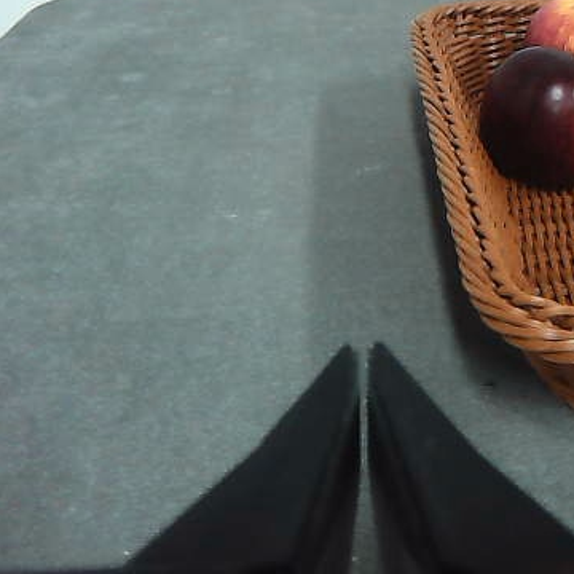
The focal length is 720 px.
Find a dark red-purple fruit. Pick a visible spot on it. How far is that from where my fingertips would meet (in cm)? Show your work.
Where the fingertips would meet: pixel (370, 366), depth ≈ 12.3 cm
Dark red-purple fruit: pixel (546, 110), depth ≈ 32.9 cm
Ahead = object depth - fingertip depth = 32.9 - 12.3 = 20.6 cm
Right of the fingertips ≈ 8.2 cm
Down from the fingertips ≈ -6.7 cm
Total distance = √(ahead² + right² + down²) = √(20.6² + 8.2² + (-6.7)²) = 23.2 cm
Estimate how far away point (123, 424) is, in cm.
26.2
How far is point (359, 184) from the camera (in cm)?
39.0
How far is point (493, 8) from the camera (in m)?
0.439
